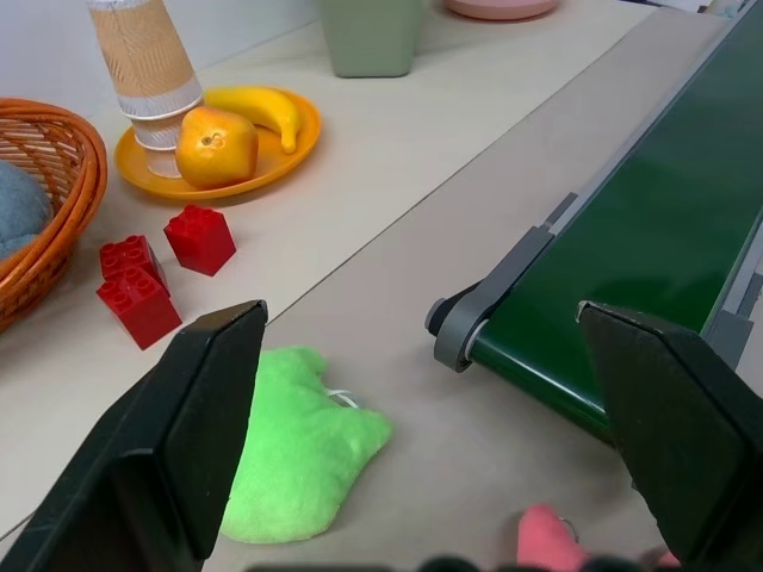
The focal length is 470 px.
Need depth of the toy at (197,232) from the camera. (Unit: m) Estimated at 0.319 m.
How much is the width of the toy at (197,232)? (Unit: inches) That'd be about 1.6 in.
